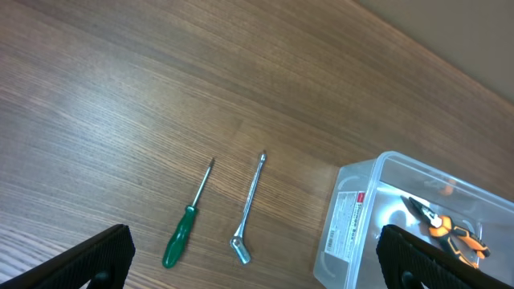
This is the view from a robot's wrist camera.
Before approaching the wrench, the arm must first move 1.0 inches to the left and 7.1 inches down.
Measured against the claw, the screwdriver lies left.
The side-to-side move that centers the gripper on the container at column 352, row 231 is 4.2 inches to the right.
In the photo, the white label is found to the right of the gripper.
